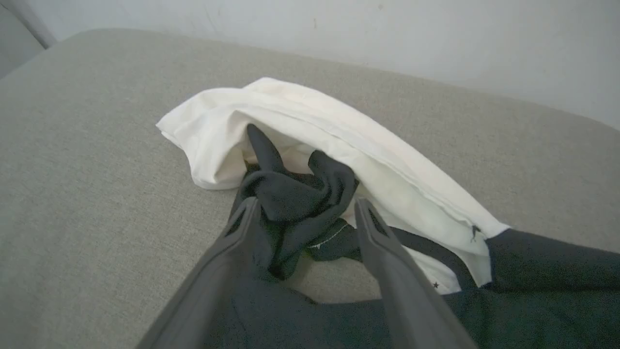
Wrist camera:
What is the range offset of the surface at (183, 178) behind the surface at (317, 220)? Report lengths in centimeters.
=> 8.2
Checking: how far is the surface at (227, 238) from my camera right now? Report lengths in centimeters.
=> 8.4
Where along the depth axis is the surface at (315, 293), counting from the camera? Report lengths in centimeters.
=> 18.7
